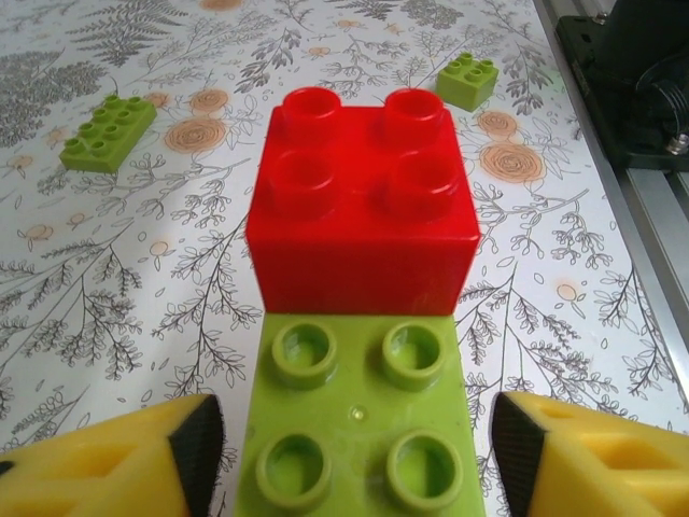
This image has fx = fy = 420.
Is point 525,466 or is the small green brick at pixel 467,81 the farther one from the camera? Tell me briefly. It's the small green brick at pixel 467,81.
Say the depth of the oblong green brick at pixel 107,131. Tell me briefly. Roughly 10.1 in from the viewpoint.
How much depth separates point 368,460 from point 107,233? Tell me briefly. It's 6.3 in farther away.
I need the actual distance from the red brick at pixel 360,206 to point 54,413, not the on-screen one. Tell me briefly. About 6.6 in, straight-line.
